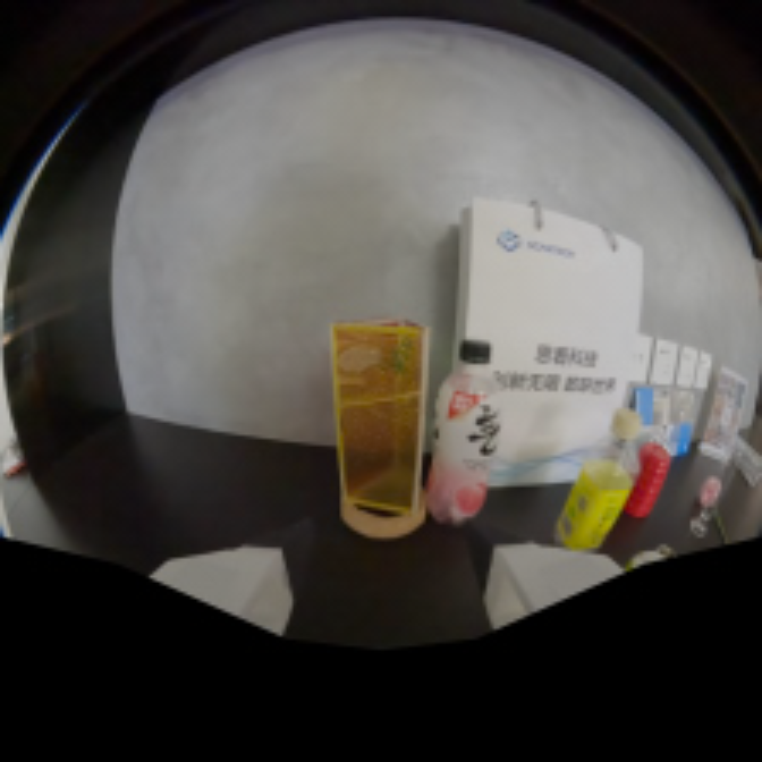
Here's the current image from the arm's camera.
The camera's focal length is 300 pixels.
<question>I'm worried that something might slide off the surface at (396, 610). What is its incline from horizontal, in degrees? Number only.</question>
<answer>0</answer>
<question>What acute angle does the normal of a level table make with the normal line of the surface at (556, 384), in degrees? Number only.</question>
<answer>87</answer>
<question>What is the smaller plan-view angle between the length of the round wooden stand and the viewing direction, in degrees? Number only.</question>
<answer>89</answer>
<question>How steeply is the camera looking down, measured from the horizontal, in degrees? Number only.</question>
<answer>19</answer>
